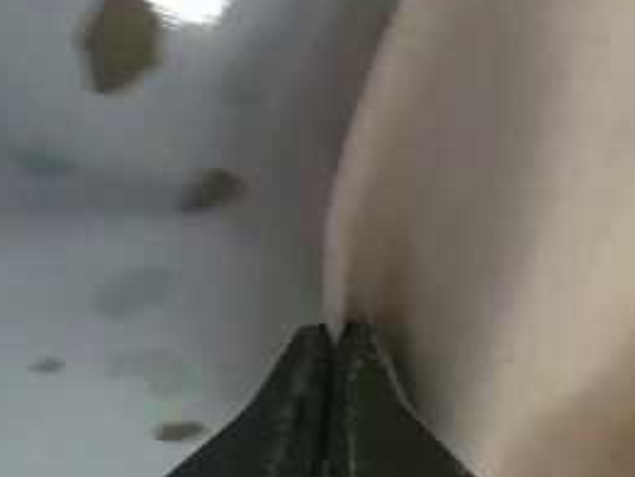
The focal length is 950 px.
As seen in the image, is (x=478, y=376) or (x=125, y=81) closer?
(x=125, y=81)

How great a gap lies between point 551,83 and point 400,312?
0.050 m

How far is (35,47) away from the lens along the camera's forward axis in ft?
0.452

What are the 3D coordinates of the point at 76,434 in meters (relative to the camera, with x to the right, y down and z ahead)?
(-0.045, 0.037, 0.186)

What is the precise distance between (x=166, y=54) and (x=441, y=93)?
47 millimetres

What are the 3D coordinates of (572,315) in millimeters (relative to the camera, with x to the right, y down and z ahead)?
(60, 18, 221)

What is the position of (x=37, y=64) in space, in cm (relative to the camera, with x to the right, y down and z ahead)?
(-4.0, -2.5, 13.9)

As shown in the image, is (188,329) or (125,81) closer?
(125,81)

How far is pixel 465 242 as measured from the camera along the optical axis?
167 mm

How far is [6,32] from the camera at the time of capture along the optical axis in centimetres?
13.5

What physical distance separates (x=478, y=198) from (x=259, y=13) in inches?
2.00

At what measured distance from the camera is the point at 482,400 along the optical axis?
6.84 inches

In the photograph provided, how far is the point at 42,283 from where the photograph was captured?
163 mm

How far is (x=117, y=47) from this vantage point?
0.143 meters

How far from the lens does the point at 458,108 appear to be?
0.163 meters

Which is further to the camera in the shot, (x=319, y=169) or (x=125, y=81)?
(x=319, y=169)

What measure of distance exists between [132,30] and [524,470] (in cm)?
16.1

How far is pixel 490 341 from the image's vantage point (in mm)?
171

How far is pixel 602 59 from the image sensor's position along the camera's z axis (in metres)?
0.173

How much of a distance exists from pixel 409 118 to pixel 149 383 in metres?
0.072
